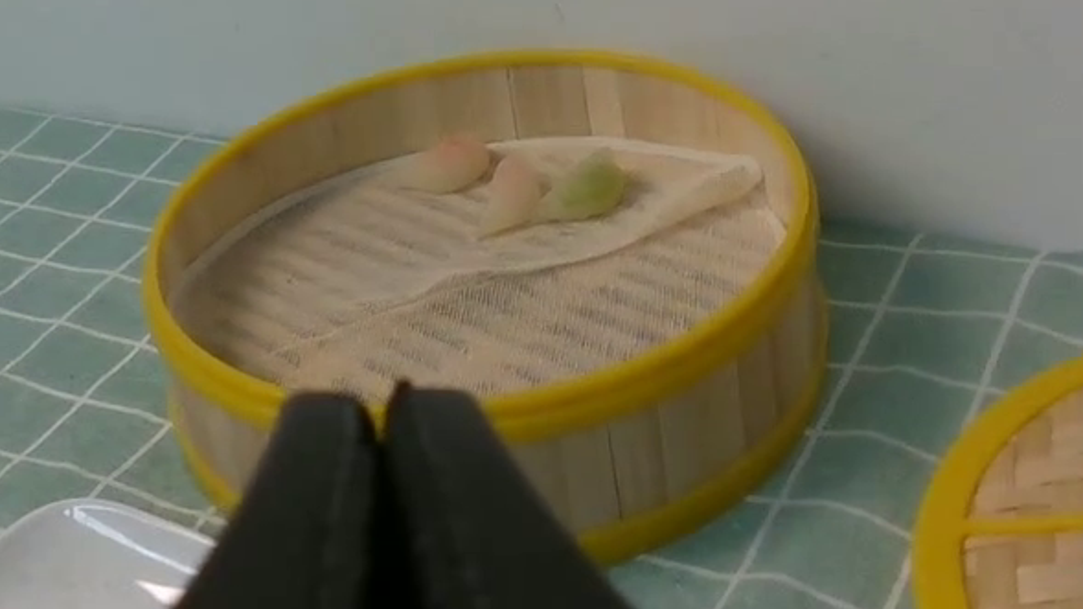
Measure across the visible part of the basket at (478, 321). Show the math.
Real size ≈ 26.2 cm
Opposite edges: (152, 244), (822, 337)
Apparent size = sqrt((822 - 152)^2 + (337 - 244)^2) = 676 px
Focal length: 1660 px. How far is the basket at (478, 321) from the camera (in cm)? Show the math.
Depth = focal length * real size / apparent size = 1660 * 26.2 / 676 = 64.3 cm
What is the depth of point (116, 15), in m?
0.893
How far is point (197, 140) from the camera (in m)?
0.900
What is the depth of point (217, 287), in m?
0.687
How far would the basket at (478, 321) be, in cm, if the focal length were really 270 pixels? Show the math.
Depth = focal length * real size / apparent size = 270 * 26.2 / 676 = 10.5 cm
